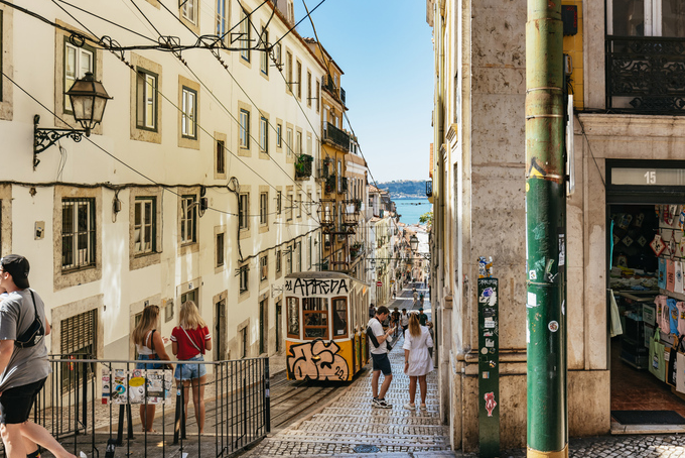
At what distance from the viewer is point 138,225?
42.1 ft

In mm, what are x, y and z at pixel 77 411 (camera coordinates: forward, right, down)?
(6187, -2623, 1796)

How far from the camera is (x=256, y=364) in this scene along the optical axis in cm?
749

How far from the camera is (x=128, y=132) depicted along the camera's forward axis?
40.2 ft

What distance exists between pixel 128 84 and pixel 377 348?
7.04m

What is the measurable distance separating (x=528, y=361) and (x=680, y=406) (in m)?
5.05

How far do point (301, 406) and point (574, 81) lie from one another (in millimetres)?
7875

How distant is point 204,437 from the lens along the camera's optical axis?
21.7 ft

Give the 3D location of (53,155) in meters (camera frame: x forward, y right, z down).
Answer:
(9.68, -4.48, -1.13)

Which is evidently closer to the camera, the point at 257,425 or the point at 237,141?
the point at 257,425

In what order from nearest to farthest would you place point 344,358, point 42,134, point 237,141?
point 42,134, point 344,358, point 237,141

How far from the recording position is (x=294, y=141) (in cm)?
2796

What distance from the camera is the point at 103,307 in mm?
11259

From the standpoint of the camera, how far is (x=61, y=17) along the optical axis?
10013mm

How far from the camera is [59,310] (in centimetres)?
993

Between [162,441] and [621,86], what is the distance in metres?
5.98

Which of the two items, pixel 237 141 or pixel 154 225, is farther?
pixel 237 141

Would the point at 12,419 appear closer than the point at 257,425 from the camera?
Yes

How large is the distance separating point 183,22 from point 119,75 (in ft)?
12.3

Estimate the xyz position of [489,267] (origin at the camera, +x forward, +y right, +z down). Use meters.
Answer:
(6.45, 1.50, 0.40)

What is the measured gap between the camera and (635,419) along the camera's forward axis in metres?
6.94

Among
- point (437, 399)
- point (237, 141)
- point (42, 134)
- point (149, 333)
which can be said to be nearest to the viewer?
point (149, 333)

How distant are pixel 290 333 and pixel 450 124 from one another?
273 inches
